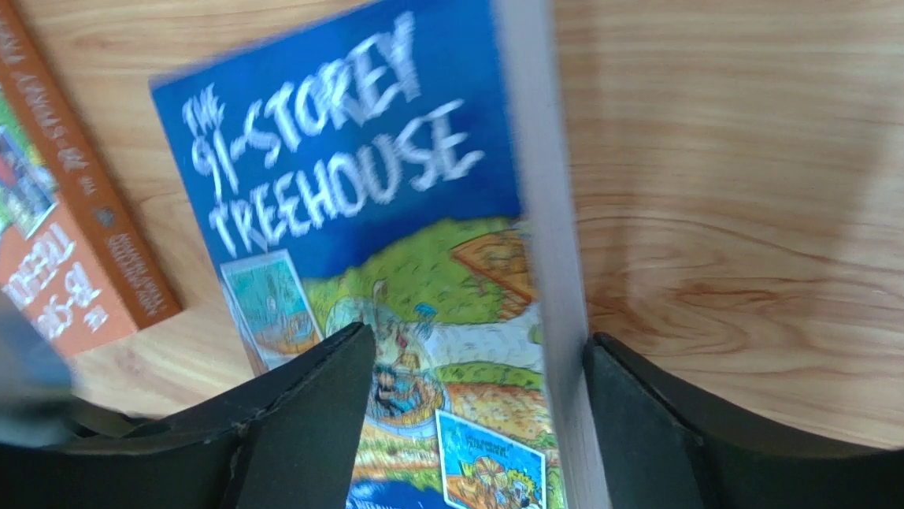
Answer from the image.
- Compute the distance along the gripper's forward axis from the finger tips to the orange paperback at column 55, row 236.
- around 7.8 centimeters
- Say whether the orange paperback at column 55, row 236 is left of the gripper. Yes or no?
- yes
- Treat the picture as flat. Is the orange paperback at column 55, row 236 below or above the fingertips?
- above
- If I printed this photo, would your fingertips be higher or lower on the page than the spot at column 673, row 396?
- higher
